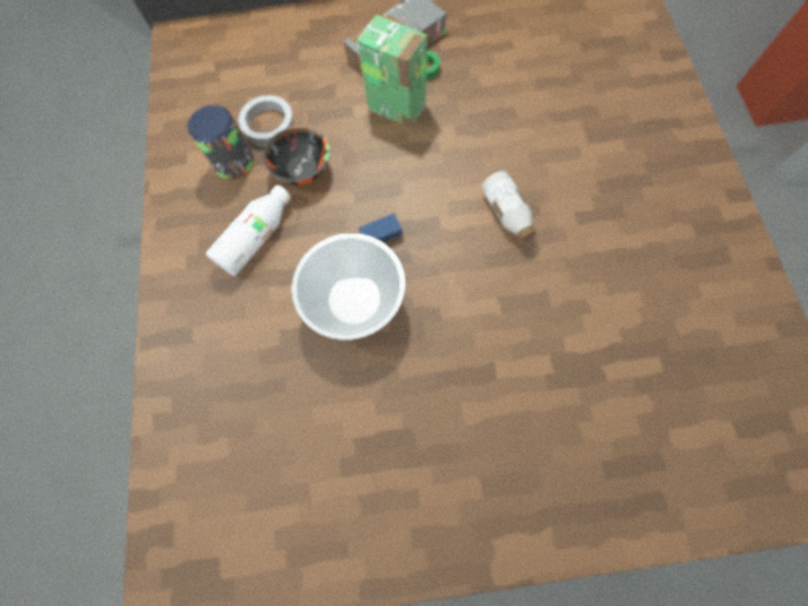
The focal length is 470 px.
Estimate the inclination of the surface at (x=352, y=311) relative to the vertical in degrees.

90 degrees.

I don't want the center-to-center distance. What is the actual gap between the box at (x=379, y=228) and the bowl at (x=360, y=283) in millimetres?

28 millimeters.

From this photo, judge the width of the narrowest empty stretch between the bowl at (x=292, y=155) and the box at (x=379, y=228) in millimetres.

116 millimeters.

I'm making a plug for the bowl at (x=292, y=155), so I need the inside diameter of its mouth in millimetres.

106 millimeters.

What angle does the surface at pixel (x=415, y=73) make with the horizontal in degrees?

90 degrees.

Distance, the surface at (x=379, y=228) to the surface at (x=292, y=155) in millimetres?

227 millimeters.

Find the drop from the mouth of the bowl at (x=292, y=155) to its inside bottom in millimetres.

41 millimeters.

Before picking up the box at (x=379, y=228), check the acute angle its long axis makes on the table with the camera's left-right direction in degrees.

23 degrees.

